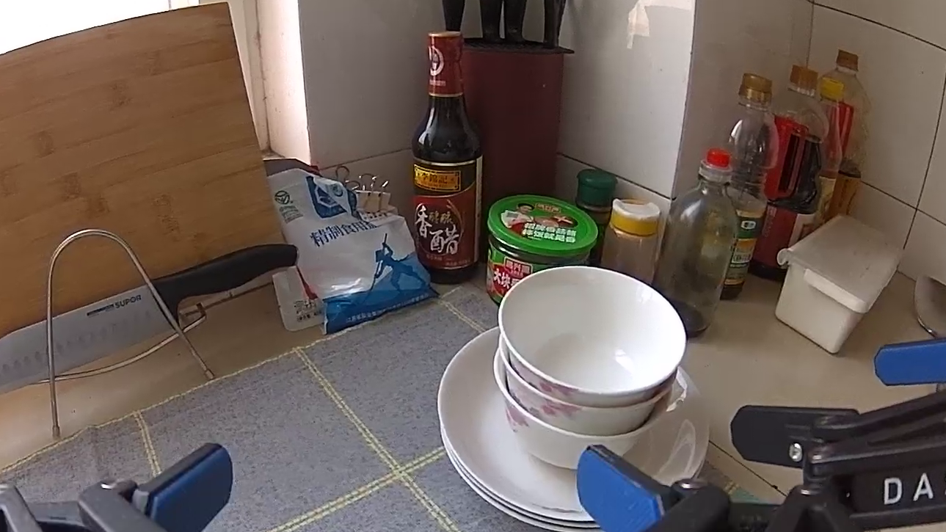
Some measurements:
<question>To place the cutting board at 52,180 at the vinegar bottle at 446,166, which direction across the image would it travel, left or right?</question>
<answer>Right.</answer>
<question>Quick check: is the vinegar bottle at 446,166 narrow enough for fingers that open to 10 cm? Return a boolean.</question>
<answer>True</answer>
<question>The salt bag at 353,261 is the target. Which way does the knife block at 514,107 have to move in the image to reach it, right or left?</question>
<answer>Left.</answer>
